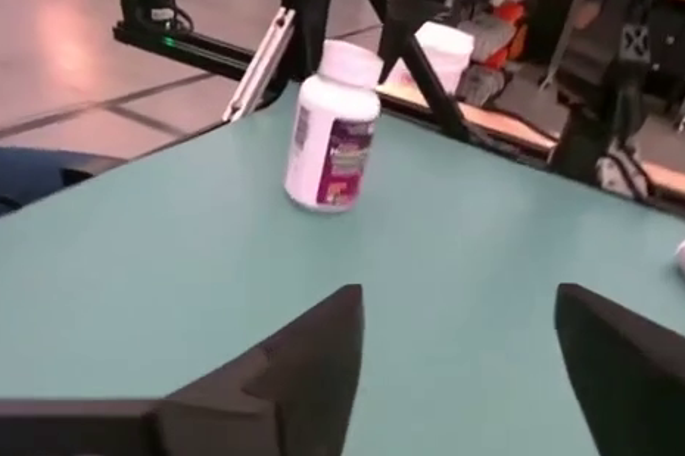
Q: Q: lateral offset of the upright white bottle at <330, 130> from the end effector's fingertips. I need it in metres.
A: left 0.071 metres
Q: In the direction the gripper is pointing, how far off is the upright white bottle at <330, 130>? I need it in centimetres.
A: 25.6 centimetres
